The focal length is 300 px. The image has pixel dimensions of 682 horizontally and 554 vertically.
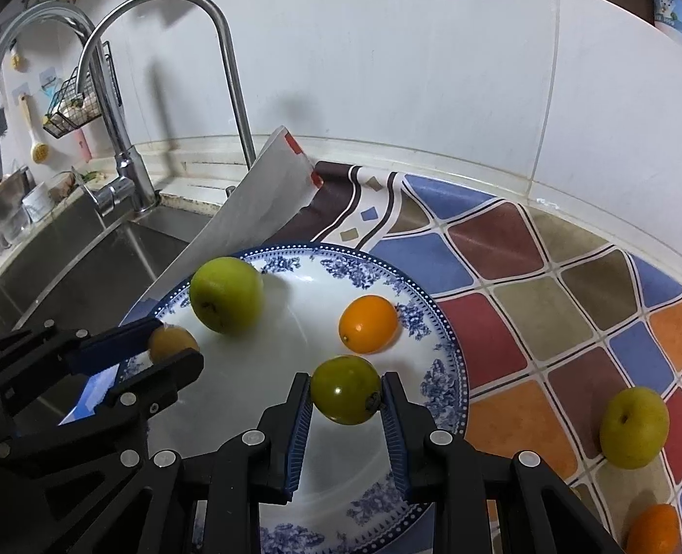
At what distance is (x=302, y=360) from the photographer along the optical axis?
0.569 ft

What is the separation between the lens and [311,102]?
0.27 metres

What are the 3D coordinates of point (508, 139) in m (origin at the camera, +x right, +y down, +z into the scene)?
(0.137, -0.118, 0.204)

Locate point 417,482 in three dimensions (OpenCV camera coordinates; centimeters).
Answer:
(2.0, 5.3, 6.3)

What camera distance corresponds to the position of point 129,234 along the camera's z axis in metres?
0.36

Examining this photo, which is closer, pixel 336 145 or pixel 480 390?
pixel 480 390

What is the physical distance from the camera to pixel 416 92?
0.715 feet

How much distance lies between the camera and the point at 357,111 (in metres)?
0.26

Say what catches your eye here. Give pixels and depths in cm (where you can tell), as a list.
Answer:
- mat [512,277]: 21.4 cm
- brownish fruit [174,342]: 13.1 cm
- apple [226,294]: 16.7 cm
- dark-green fruit [345,390]: 10.5 cm
- yellow-green fruit [634,433]

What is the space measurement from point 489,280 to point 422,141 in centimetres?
13.7

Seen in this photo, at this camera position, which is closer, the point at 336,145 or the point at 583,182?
the point at 583,182

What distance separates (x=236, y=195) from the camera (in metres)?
0.22

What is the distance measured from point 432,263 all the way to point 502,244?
0.220ft

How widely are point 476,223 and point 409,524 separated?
0.22 meters

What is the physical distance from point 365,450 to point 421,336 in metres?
0.07

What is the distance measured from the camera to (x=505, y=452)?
0.401ft

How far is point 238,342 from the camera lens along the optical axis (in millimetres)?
185

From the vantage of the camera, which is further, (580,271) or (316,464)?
(580,271)
